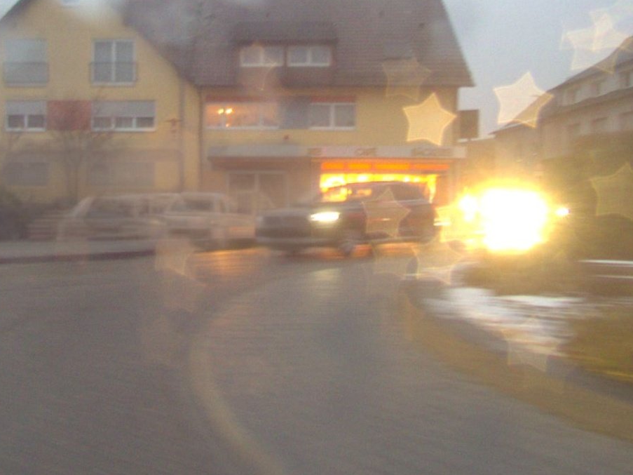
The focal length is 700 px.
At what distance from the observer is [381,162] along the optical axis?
106 ft

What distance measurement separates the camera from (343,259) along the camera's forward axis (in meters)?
13.8

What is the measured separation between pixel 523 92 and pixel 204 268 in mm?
44415

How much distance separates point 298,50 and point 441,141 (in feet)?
25.3

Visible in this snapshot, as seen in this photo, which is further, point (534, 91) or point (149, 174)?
point (534, 91)

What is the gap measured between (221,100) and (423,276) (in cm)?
2390

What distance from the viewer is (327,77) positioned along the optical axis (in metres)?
31.6

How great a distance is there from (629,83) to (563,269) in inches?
1619

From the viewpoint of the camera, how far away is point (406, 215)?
16287 millimetres

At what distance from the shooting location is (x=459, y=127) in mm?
32320

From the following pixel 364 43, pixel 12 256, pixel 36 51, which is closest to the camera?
pixel 12 256

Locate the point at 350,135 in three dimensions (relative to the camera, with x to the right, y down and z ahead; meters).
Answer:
(1.49, -4.49, 31.96)

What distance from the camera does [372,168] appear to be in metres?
32.2

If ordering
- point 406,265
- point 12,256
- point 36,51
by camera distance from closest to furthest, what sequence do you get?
point 406,265, point 12,256, point 36,51

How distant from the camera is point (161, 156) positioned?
30411mm

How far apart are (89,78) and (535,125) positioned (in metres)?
35.7

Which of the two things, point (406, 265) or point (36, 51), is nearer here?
point (406, 265)

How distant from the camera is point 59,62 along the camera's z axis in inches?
1217

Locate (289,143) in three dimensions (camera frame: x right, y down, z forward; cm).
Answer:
(-126, -415, 3161)

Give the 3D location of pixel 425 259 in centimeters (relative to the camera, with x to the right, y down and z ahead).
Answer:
(192, 35, 1296)

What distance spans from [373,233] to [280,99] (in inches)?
681

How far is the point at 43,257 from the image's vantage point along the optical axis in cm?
1479

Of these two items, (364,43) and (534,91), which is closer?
(364,43)
